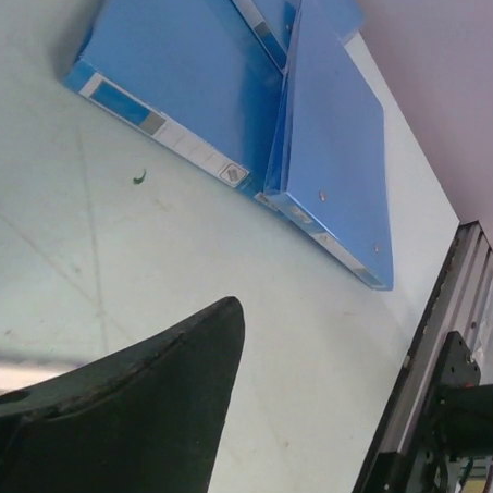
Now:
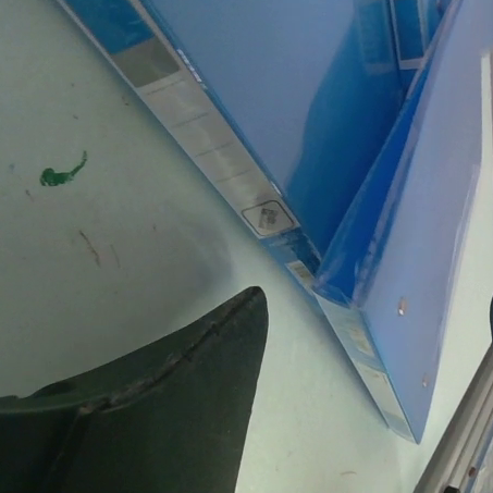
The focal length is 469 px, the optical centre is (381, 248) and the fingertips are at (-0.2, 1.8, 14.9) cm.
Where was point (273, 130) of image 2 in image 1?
[220, 131]
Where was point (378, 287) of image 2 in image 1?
[294, 182]
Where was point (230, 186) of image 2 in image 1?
[207, 165]
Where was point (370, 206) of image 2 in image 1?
[279, 142]
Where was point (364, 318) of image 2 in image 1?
[291, 198]
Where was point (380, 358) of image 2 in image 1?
[319, 224]
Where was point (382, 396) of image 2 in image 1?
[341, 254]
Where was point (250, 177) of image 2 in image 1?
[215, 157]
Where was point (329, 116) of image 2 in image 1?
[247, 116]
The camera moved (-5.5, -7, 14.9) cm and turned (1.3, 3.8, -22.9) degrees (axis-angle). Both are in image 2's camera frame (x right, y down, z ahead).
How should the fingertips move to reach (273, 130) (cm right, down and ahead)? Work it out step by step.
Same point in image 1: (220, 131)
Lens distortion: small
Corrected for the turn = (220, 131) rotated by (-1.3, -3.8, 22.9) degrees = (244, 79)
Parallax in y = 79 - 130 = -51 px
Pixels from centre = 79 - 248 = -169 px
Depth = (focal length * move down - pixels from centre * move ahead) / parallax = (469 * (-7) - (-169) * 14.9) / (-51) = (-3283 - (-2518.1)) / (-51) = -764.9 / (-51) = 15.0 cm
Right of the camera = (x - centre x) * depth / focal length = (273 - 381) * 15.0 / 469 = -3.5 cm
Down from the camera = (y - centre y) * depth / focal length = (130 - 248) * 15.0 / 469 = -3.8 cm
Offset = (right, down, depth) - fingertips = (-3.5, -3.8, 15.0) - (-0.2, 1.8, 14.9) = (-3.3, -5.6, 0.1) cm
Between the fingers? no
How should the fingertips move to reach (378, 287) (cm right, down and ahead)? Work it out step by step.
Same point in image 1: (294, 182)
Lens distortion: small
Corrected for the turn = (294, 182) rotated by (-1.3, -3.8, 22.9) degrees = (294, 157)
Parallax in y = 157 - 287 = -130 px
Pixels from centre = 157 - 248 = -91 px
Depth = (focal length * move down - pixels from centre * move ahead) / parallax = (469 * (-7) - (-91) * 14.9) / (-130) = (-3283 - (-1355.9)) / (-130) = -1927.1 / (-130) = 14.8 cm
Right of the camera = (x - centre x) * depth / focal length = (378 - 381) * 14.8 / 469 = -0.1 cm
Down from the camera = (y - centre y) * depth / focal length = (287 - 248) * 14.8 / 469 = 1.2 cm
Offset = (right, down, depth) - fingertips = (-0.1, 1.2, 14.8) - (-0.2, 1.8, 14.9) = (0.1, -0.6, -0.1) cm
Between the fingers? yes
